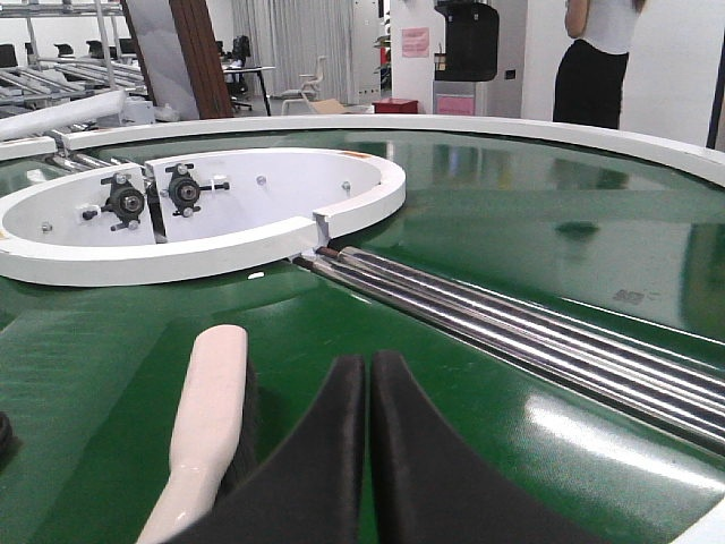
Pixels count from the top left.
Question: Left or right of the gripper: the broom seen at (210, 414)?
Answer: Pretty sure it's left.

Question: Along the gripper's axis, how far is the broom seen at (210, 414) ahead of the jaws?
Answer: Around 15.6 centimetres to go.

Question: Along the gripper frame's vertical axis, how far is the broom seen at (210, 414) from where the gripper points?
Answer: It's 12.3 centimetres down.

